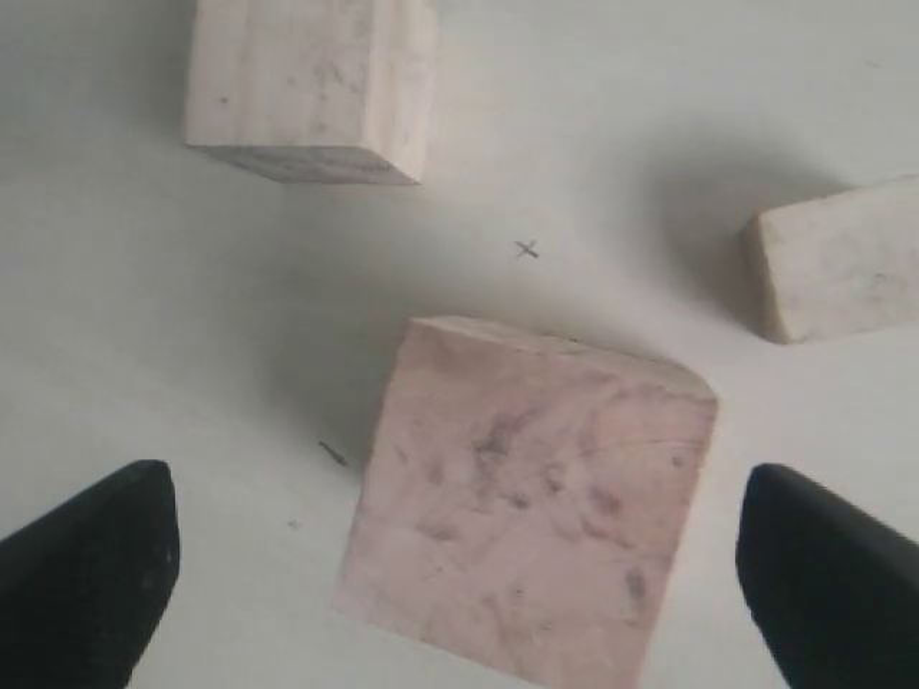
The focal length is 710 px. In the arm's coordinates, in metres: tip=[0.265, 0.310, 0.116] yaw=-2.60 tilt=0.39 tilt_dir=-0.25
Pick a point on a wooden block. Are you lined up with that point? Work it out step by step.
Wooden block: pixel (534, 467)
Where the gripper would land: (508, 439)
Offset right in the image: about 0.007 m
Offset up in the image: about -0.006 m
Image right, in the arm's axes = (cos(yaw), sin(yaw)) = (cos(-2.60), sin(-2.60)) = (-0.857, -0.516)
Image up, in the arm's axes = (-sin(yaw), cos(yaw)) = (0.516, -0.857)
Move = offset right * image right + offset up * image up = 0.007 * (-0.857, -0.516) + (-0.006) * (0.516, -0.857) = (-0.009, 0.002) m
Target = tip + move = (0.265, 0.310) + (-0.009, 0.002) = (0.256, 0.312) m
Length of the move = sqrt((-0.009)^2 + 0.002^2) = 0.009 m
Lined up (within 0.02 m)? 0.009 < 0.02, so yes
